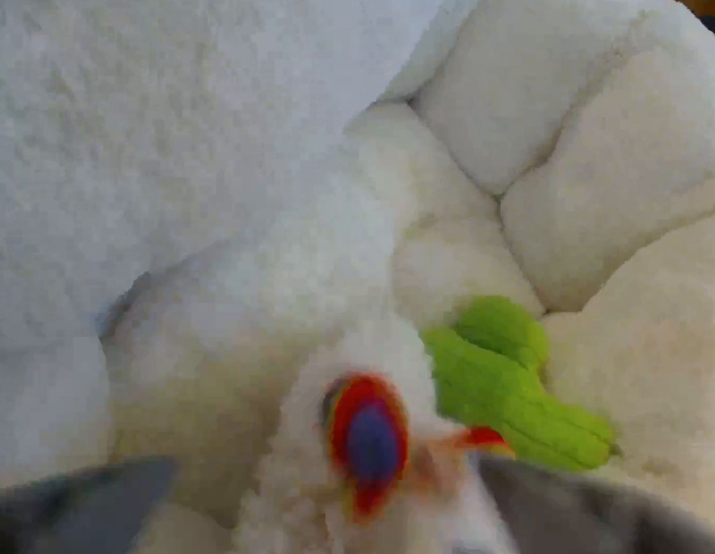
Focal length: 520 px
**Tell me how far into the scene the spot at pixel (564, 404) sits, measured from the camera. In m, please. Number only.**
0.187

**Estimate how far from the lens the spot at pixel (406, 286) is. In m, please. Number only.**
0.275

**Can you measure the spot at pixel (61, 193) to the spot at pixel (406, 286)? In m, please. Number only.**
0.208

